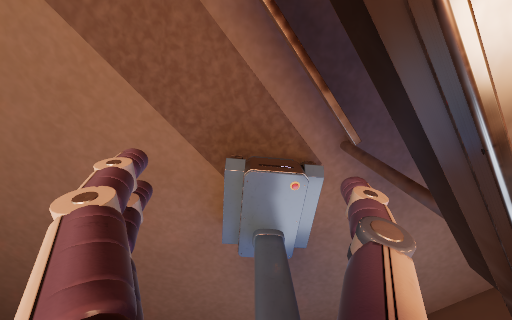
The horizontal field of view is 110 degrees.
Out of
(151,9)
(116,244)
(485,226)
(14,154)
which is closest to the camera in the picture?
(116,244)

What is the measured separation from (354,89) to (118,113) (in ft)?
4.237

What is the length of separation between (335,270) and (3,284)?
8.984ft

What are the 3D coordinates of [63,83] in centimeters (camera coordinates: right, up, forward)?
(-99.3, 39.4, 93.7)

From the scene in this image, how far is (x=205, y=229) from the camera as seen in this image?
4.325 ft

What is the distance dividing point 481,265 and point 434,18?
1.776 ft

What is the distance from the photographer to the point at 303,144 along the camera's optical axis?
3.543 ft

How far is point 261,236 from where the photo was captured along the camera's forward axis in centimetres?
93.7

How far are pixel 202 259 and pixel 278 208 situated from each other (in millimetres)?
906

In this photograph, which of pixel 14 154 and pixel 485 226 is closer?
pixel 485 226

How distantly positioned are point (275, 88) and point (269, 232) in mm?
763

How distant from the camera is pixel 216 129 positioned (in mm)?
1035

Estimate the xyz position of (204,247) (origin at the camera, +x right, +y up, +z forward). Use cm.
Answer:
(-39.2, -66.7, 138.4)

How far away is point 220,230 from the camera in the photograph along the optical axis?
1325 millimetres

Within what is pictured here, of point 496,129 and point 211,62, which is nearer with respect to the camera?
point 496,129

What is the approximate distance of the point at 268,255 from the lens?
0.830 m

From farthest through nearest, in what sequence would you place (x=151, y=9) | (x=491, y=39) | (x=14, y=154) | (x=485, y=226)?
(x=14, y=154) > (x=151, y=9) > (x=485, y=226) > (x=491, y=39)

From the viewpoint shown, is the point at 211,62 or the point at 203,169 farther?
the point at 203,169

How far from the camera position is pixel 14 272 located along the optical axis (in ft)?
4.736

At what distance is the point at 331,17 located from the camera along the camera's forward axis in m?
0.854

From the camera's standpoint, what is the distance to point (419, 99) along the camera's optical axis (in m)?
0.191

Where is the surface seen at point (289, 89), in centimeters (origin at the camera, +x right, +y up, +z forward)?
(17.9, 37.6, 97.0)

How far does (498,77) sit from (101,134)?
4.620 ft
